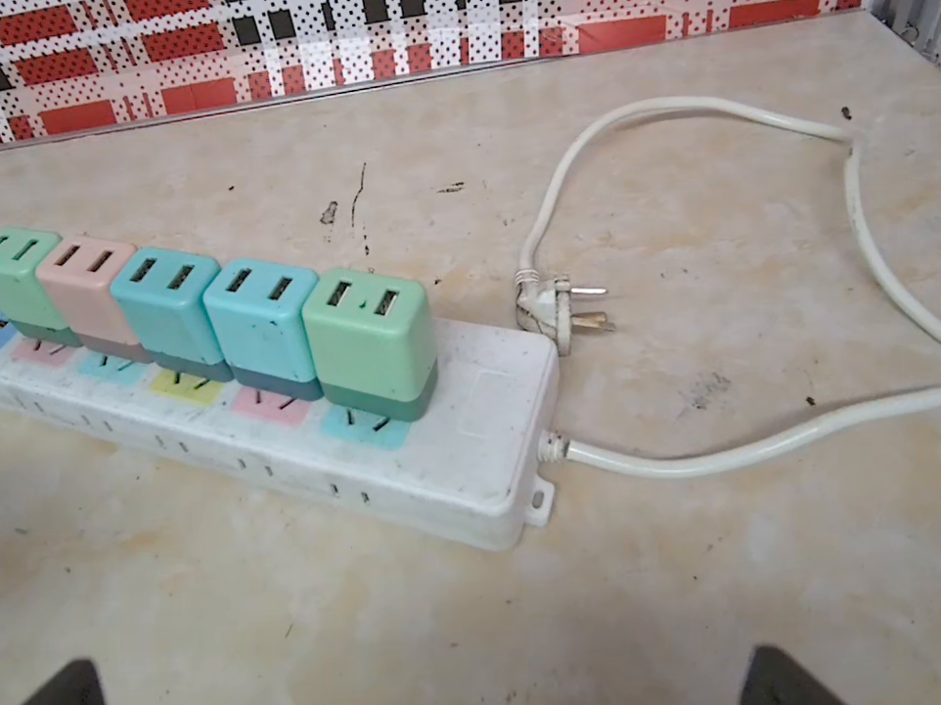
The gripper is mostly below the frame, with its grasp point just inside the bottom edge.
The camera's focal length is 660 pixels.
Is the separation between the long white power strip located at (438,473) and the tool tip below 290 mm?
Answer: yep
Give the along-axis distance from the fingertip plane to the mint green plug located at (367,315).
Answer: 137 mm
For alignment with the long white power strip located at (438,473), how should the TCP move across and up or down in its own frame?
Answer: 9 mm to the right, then 57 mm down
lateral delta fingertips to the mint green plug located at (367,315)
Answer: 16 mm to the left
